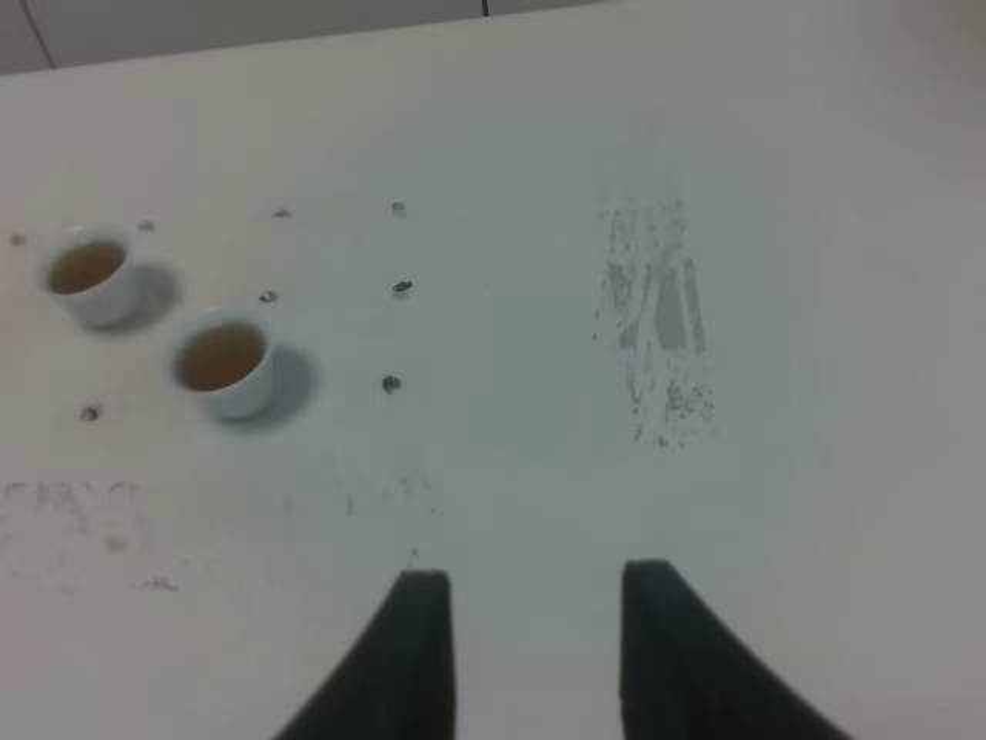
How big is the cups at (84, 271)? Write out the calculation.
True span ≈ 5.5 cm
Edges: (77, 227), (95, 327)
Apparent span = √((95 − 77)² + (327 − 227)²) = 102 px
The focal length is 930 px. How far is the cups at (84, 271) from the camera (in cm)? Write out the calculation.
Distance = focal length × true span / apparent span = 930 × 5.5 / 102 = 50.1 cm
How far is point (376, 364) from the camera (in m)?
0.487
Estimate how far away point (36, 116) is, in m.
0.682
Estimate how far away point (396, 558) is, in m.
0.413
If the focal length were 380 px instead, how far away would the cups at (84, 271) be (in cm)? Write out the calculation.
Distance = focal length × true span / apparent span = 380 × 5.5 / 102 = 20.5 cm
